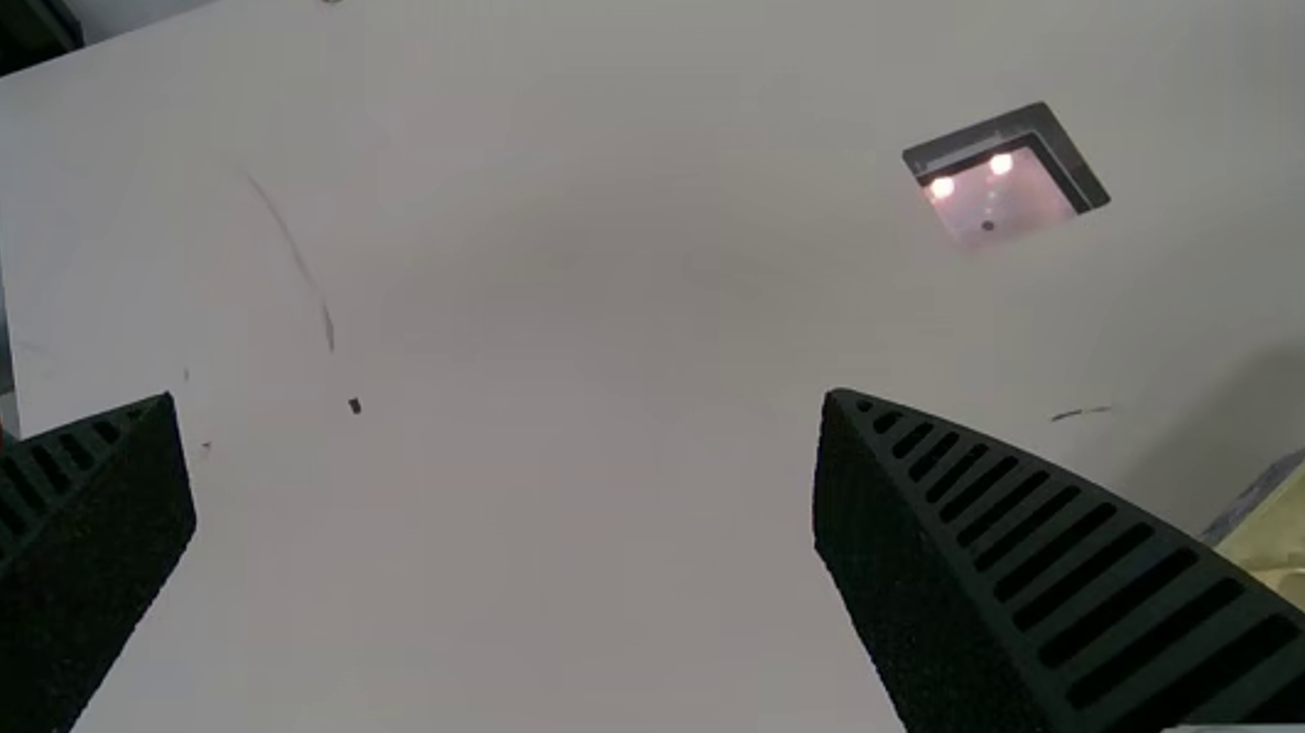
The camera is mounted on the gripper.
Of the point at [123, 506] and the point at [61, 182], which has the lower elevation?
the point at [61, 182]
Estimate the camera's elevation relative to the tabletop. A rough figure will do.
32cm
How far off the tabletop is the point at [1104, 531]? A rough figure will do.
23cm
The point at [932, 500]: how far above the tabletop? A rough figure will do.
22cm
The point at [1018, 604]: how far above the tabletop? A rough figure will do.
23cm
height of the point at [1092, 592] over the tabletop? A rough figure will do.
24cm
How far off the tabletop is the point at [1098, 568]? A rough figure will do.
23cm
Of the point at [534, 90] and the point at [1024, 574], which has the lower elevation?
the point at [534, 90]
